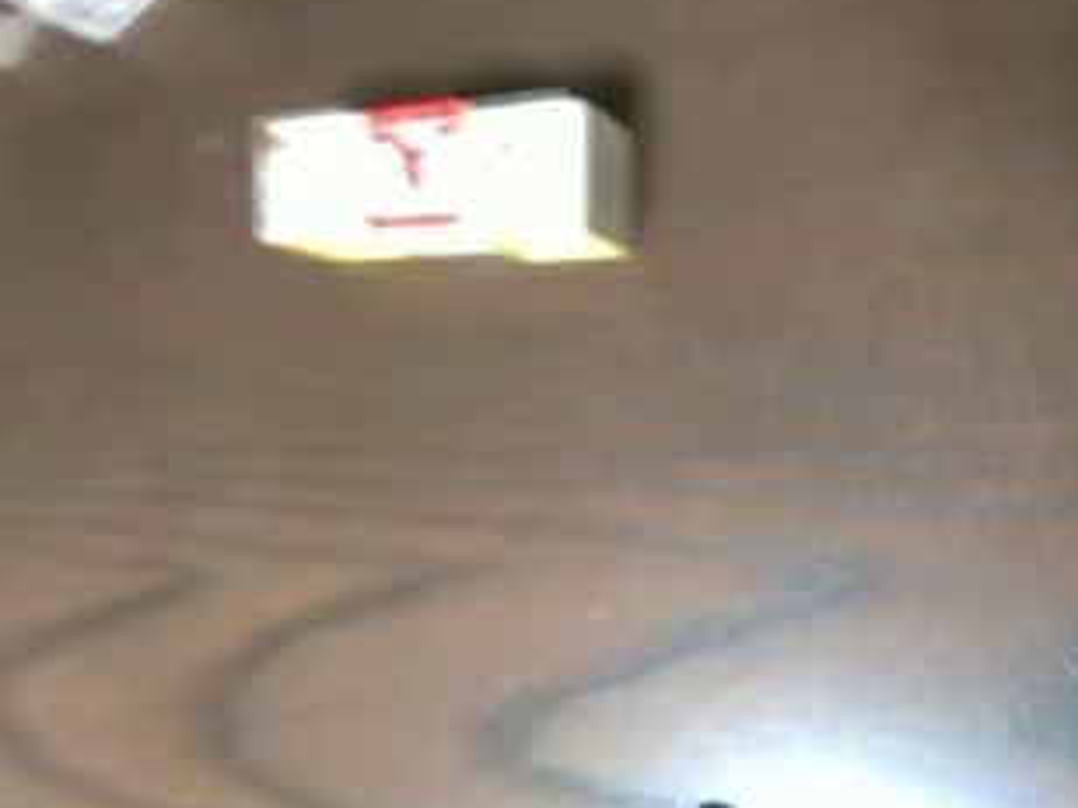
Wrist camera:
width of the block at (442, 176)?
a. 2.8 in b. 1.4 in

b.

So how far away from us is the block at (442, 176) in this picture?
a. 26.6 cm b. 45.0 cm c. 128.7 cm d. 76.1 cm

a.

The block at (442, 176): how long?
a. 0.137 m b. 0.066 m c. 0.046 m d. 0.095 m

d.

